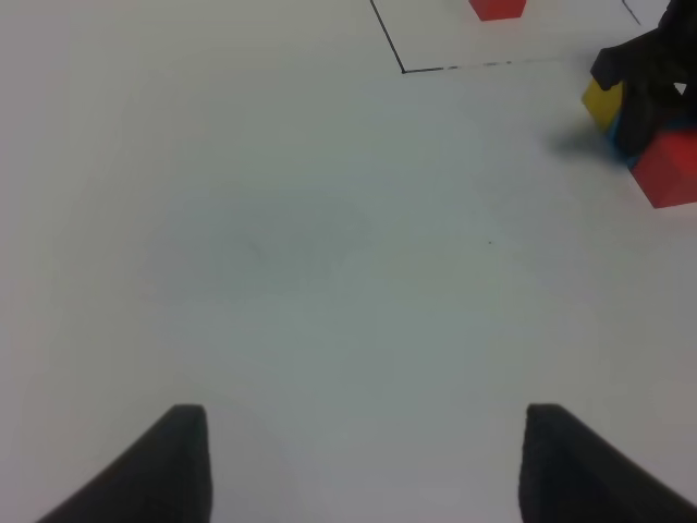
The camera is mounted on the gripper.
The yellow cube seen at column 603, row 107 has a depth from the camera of 0.494 metres.
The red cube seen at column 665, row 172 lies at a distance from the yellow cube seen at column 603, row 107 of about 0.075 metres.
